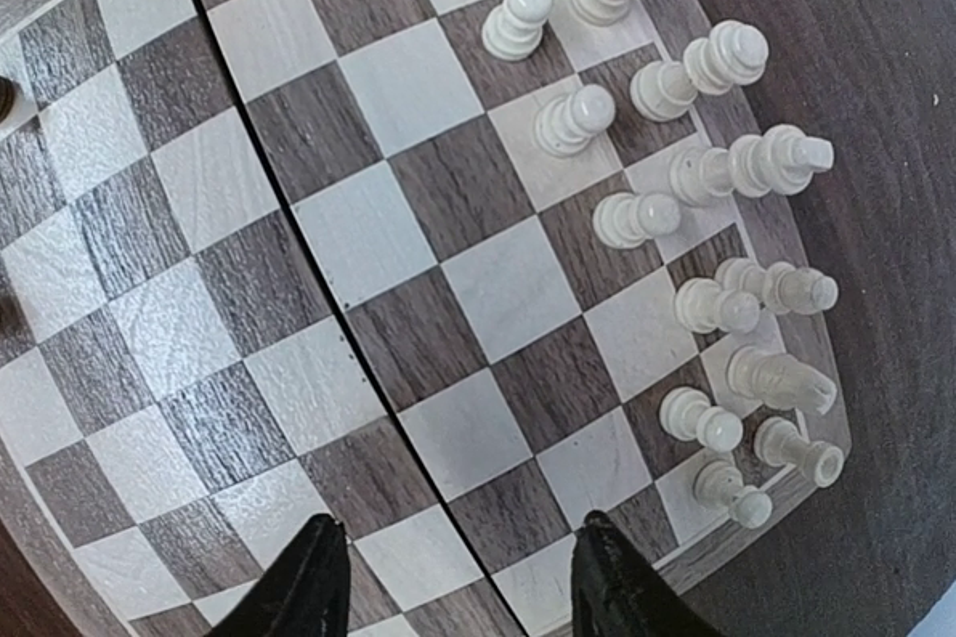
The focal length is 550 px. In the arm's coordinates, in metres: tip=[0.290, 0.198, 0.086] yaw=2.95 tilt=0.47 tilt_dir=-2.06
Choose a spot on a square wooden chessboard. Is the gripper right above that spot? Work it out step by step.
Square wooden chessboard: at (390, 336)
Where the gripper would land: (432, 454)
Gap right in the image: about -0.011 m
Gap up in the image: about 0.034 m
Image right, in the arm's axes = (cos(yaw), sin(yaw)) = (cos(2.95), sin(2.95)) = (-0.982, 0.190)
Image up, in the arm's axes = (-sin(yaw), cos(yaw)) = (-0.190, -0.982)
Move = gap right * image right + gap up * image up = -0.011 * (-0.982, 0.190) + 0.034 * (-0.190, -0.982) = (0.004, -0.035) m
New position = tip + move = (0.290, 0.198) + (0.004, -0.035) = (0.294, 0.163) m
Length of the move = sqrt(0.004^2 + (-0.035)^2) = 0.035 m
Lined up (within 0.02 m)? 0.035 >= 0.02, so no
